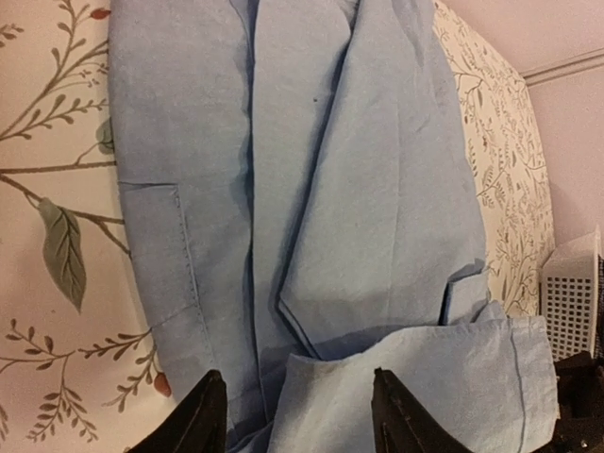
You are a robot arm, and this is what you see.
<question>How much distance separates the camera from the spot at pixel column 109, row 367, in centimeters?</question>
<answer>It's about 9.6 centimeters away.</answer>
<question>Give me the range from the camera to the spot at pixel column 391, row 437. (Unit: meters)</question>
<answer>Close to 0.073 meters.</answer>
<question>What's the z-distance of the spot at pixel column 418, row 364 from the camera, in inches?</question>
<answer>Roughly 6.0 inches.</answer>
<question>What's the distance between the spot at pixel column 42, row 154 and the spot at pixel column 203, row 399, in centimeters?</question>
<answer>roughly 9.8 centimeters</answer>
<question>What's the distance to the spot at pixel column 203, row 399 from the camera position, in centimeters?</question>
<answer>Depth: 7.3 centimeters.</answer>
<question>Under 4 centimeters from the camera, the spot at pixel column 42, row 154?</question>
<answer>no</answer>
